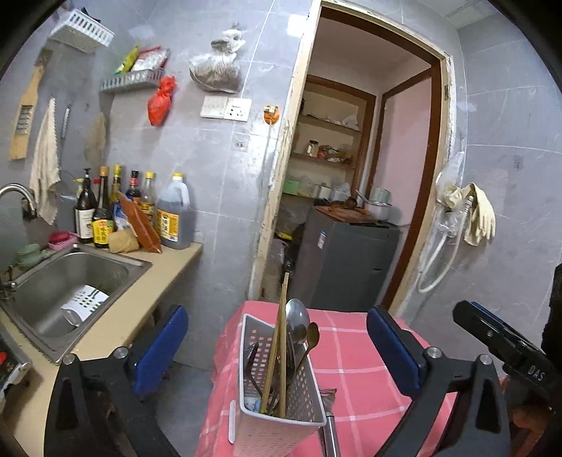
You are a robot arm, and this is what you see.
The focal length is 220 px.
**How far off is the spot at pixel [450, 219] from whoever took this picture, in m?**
Approx. 0.677 meters.

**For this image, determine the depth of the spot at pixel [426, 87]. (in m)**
Approx. 0.903 meters.

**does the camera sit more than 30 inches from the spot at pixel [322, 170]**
Yep.

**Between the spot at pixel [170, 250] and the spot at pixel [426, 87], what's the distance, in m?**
Approx. 1.758 meters.

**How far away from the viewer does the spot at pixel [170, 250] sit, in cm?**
Approx. 66.5 centimeters.

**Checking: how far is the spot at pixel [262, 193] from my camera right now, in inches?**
Approx. 29.1 inches.

